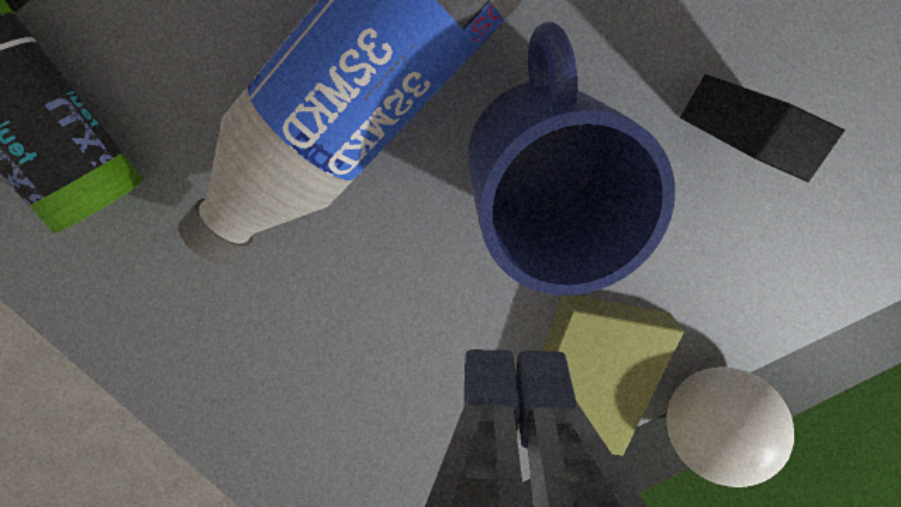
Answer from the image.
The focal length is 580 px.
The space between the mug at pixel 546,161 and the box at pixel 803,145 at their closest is 34 millimetres.
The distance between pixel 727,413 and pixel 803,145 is 154 millimetres.
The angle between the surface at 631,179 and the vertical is 2 degrees.
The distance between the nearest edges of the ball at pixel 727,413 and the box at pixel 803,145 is 130 millimetres.
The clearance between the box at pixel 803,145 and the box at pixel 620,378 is 103 millimetres.
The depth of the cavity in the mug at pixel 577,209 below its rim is 76 millimetres.
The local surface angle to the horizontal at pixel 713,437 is 50 degrees.
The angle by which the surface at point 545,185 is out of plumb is 90 degrees.
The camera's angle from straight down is 26 degrees.
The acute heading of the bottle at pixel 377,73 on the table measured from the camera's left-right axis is 45 degrees.
